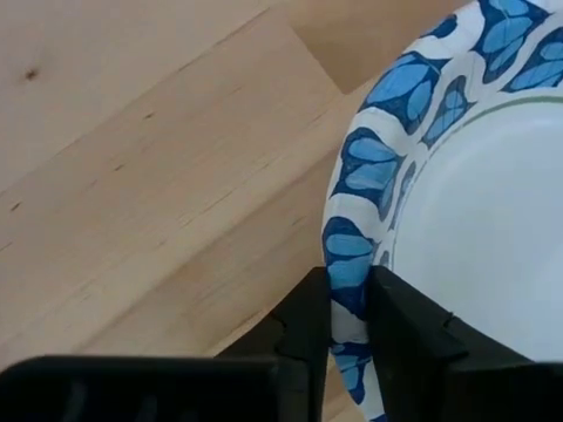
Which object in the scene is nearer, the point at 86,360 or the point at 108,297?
the point at 86,360

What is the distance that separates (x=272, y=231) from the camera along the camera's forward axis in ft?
0.45

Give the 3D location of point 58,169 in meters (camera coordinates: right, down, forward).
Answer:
(-0.079, -0.015, 0.140)

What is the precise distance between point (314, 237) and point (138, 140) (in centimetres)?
7.2

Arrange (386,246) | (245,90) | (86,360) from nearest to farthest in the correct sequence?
(86,360) → (386,246) → (245,90)

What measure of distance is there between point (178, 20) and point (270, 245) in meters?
0.09

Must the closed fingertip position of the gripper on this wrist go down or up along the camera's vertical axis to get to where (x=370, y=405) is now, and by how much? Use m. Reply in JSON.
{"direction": "down", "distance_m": 0.029}

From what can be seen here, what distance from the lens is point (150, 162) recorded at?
139 mm

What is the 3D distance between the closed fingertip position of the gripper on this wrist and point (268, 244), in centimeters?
3.7

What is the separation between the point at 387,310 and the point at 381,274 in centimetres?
1.7

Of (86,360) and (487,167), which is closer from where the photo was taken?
(86,360)

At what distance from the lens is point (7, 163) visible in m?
0.14

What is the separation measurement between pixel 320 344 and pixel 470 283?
8.3 centimetres

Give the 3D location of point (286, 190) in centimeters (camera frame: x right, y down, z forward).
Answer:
(0.2, -0.7, 13.6)

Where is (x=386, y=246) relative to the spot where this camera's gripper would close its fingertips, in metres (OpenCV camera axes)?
(0.015, -0.009, 0.011)

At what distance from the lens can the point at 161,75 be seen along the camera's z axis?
5.56 inches

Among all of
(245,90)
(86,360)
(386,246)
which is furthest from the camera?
(245,90)

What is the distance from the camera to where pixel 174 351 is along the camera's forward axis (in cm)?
13.3

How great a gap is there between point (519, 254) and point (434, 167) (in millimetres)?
45

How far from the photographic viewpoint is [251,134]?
13.8cm

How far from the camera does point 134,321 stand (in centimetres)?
13.5

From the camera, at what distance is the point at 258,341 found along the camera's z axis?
63 millimetres

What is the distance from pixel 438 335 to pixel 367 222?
3.8cm

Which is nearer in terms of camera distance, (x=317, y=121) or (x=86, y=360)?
(x=86, y=360)

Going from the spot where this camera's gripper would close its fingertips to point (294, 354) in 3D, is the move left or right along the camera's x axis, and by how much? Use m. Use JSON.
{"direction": "left", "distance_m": 0.017}

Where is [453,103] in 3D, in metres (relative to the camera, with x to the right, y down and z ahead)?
(0.053, -0.033, 0.114)

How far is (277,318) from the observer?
71mm
